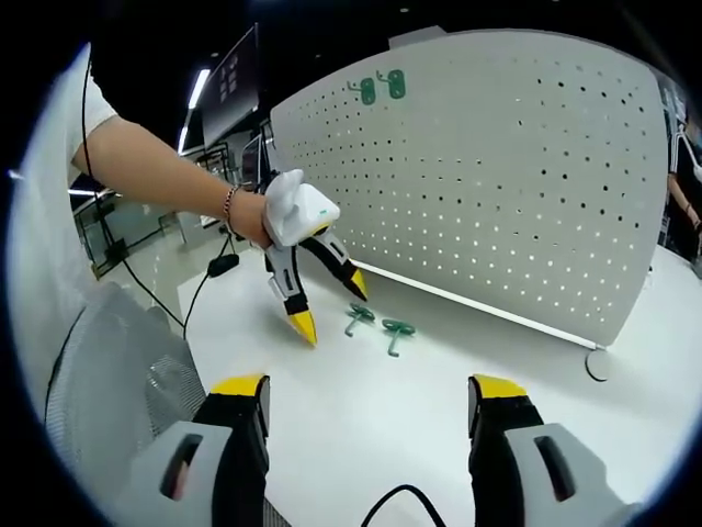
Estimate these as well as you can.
the pegboard at [516, 165] z-depth ... 19.4 cm
camera-to-point at [215, 203] distance ... 24.8 cm
the point at [323, 180] depth value ... 42.7 cm
